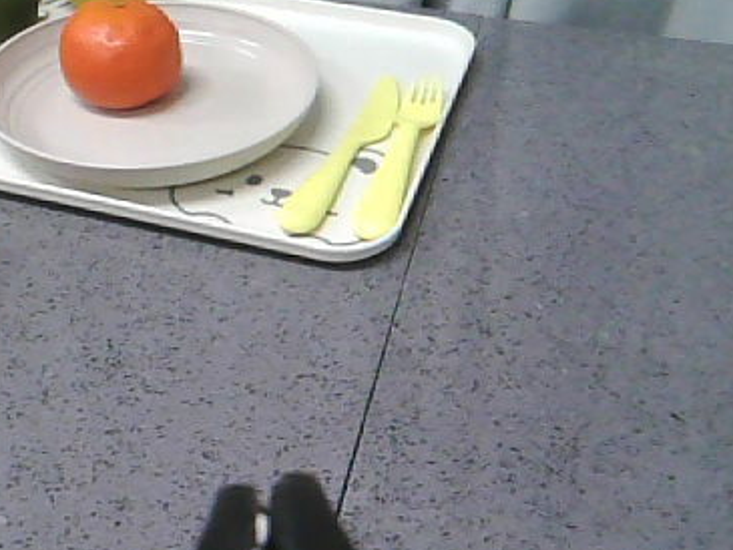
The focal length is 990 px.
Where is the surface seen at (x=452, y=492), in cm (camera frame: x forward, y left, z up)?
(38.7, -3.3, -8.4)

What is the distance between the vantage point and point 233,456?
1.281 ft

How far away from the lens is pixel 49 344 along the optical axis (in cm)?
43.1

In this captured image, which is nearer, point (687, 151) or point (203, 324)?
point (203, 324)

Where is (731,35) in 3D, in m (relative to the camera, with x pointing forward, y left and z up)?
(0.718, -0.249, 0.165)

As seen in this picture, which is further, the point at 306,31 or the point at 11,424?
the point at 306,31

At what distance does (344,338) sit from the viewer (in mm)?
449

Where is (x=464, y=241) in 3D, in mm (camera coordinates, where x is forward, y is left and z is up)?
(511, -50, 17)

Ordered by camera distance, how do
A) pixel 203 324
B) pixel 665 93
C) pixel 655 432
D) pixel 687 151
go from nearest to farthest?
pixel 655 432 → pixel 203 324 → pixel 687 151 → pixel 665 93

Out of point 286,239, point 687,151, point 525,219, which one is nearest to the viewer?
point 286,239

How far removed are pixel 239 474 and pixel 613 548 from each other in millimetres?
141

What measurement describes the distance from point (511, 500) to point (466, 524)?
0.85 inches

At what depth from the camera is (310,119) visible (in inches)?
23.23

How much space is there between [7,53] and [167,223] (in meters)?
0.182

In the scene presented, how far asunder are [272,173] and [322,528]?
454mm

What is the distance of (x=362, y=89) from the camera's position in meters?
0.620

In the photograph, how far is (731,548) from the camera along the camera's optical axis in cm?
37.8

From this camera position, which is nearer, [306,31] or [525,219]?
[525,219]

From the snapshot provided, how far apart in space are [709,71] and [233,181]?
330 millimetres

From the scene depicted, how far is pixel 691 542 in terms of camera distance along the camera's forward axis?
37.8 centimetres

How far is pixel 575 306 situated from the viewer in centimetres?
47.9

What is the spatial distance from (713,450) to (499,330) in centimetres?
10.1

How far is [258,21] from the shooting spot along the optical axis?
2.074 feet
